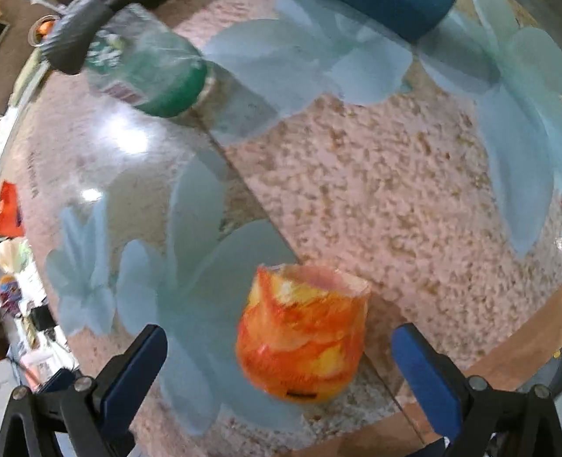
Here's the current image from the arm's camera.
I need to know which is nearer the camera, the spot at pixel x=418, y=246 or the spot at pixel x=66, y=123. The spot at pixel x=418, y=246
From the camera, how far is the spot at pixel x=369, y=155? 6.1 inches
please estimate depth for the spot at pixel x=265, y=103 6.7 inches
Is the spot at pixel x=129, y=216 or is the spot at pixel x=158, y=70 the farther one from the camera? The spot at pixel x=129, y=216
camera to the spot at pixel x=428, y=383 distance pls 2.9 inches
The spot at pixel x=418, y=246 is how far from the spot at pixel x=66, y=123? 15.3 inches
